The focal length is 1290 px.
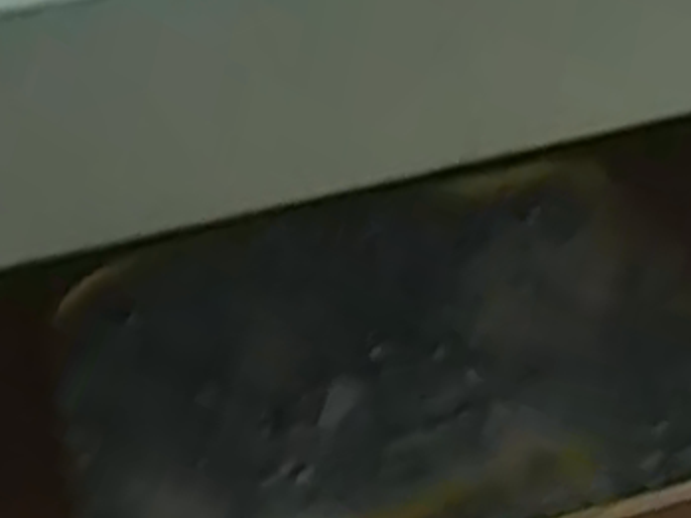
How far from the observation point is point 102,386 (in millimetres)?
530

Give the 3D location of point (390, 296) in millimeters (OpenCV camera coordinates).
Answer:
(19, 16, 554)

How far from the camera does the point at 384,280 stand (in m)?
0.560

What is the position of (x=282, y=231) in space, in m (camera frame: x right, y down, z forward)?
(-0.028, -0.012, 0.582)

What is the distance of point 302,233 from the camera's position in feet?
1.894

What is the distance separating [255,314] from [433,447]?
0.357 feet

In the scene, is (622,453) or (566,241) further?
(566,241)

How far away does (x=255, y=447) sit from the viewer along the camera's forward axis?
499 millimetres

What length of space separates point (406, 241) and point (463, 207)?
38 millimetres

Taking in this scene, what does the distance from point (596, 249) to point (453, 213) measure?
6.7 cm

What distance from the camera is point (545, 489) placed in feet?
1.576

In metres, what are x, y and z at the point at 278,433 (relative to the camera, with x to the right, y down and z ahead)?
(-0.026, 0.069, 0.503)

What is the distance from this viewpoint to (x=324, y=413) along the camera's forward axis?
513 mm

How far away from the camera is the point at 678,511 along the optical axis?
466 mm

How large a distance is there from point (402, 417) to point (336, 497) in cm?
4.8

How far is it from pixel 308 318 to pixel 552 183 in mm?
140

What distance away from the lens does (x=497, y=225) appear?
0.592m

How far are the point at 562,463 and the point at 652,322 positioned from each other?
0.094 m

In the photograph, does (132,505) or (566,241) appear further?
(566,241)

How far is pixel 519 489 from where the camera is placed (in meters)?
0.481

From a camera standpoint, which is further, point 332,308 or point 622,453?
point 332,308
